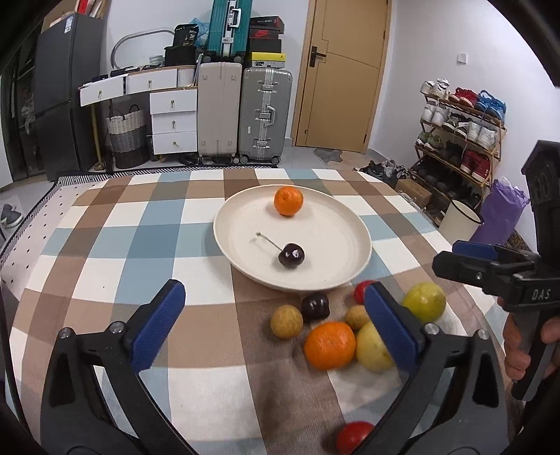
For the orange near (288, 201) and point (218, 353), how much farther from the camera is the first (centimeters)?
Approximately 14 centimetres.
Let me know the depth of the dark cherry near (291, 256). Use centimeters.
Somewhere near 25 centimetres.
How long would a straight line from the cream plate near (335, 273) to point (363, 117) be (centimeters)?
Roughly 247 centimetres.
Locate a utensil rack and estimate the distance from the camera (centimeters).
This image doesn't seem to have a utensil rack in it.
